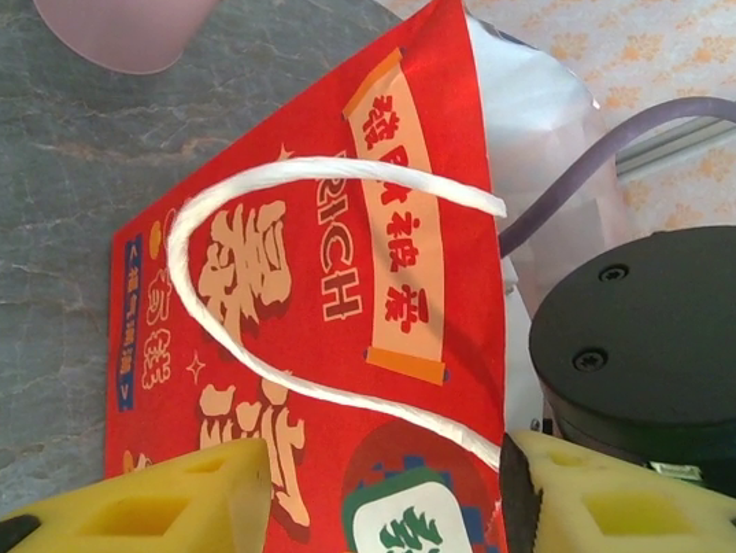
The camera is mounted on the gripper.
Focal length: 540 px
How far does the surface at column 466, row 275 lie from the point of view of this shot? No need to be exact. Around 5 inches.
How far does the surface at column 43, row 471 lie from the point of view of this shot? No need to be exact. Around 11 inches.
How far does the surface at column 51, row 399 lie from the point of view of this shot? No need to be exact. Around 12 inches.
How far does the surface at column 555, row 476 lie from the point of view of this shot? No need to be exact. Around 3 inches.
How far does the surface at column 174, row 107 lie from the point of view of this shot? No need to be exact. Around 16 inches.
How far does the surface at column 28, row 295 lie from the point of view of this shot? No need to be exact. Around 12 inches.
